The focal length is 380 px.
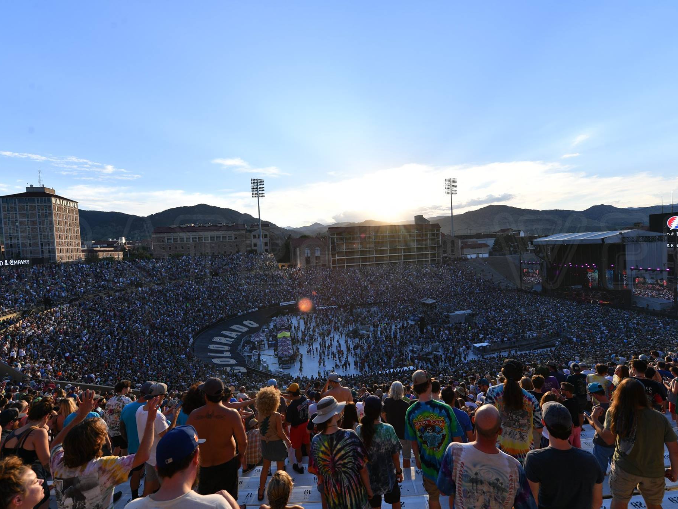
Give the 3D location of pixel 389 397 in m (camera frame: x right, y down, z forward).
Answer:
(0.66, 1.87, 4.93)

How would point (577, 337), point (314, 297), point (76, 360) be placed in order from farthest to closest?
point (314, 297) → point (577, 337) → point (76, 360)

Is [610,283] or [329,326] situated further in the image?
[610,283]

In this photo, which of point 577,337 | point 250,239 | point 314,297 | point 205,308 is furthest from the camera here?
point 250,239

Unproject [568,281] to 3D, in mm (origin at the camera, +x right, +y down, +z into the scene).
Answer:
(27979, 3344, 45527)

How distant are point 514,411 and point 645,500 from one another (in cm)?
134

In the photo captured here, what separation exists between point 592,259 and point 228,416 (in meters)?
49.0

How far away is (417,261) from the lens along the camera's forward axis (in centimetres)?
7440

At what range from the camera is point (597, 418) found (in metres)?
3.63

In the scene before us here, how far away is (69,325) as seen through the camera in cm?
2302

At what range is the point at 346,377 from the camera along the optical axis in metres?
19.8

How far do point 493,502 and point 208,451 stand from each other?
263cm

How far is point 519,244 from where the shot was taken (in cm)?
5380

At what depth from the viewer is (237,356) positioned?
2590cm

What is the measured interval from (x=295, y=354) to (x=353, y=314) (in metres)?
10.2

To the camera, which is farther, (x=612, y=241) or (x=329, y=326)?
(x=612, y=241)

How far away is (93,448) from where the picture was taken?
8.65 ft

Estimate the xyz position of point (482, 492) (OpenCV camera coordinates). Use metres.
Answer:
(1.01, 1.66, 2.62)

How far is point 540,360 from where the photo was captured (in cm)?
1768

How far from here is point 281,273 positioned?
44.2 meters

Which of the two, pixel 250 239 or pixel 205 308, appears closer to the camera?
pixel 205 308

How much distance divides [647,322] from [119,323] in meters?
38.0

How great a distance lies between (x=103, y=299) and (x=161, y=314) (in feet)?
14.5
